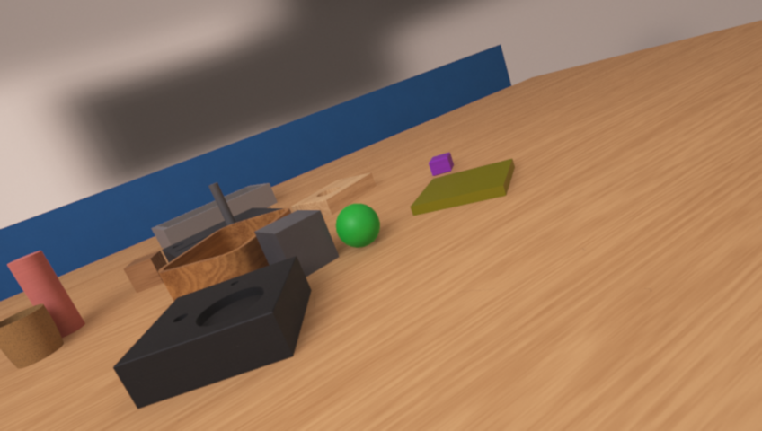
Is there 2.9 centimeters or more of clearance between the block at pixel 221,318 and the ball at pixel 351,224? yes
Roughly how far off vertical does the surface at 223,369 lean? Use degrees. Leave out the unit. 0
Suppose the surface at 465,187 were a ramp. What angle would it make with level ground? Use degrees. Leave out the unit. 0
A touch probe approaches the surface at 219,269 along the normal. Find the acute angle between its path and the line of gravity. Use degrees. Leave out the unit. 90
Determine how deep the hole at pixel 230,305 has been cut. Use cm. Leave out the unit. 0.6
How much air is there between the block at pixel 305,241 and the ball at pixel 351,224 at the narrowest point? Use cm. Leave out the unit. 0.5
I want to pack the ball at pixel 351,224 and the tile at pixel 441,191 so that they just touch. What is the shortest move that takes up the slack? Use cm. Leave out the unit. 3.8
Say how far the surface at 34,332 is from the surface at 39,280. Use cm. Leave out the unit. 5.4
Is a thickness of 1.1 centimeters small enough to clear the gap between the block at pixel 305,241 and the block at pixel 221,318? yes
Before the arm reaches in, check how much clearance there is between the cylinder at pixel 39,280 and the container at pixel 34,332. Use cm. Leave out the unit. 0.8
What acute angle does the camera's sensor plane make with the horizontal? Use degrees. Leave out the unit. 75
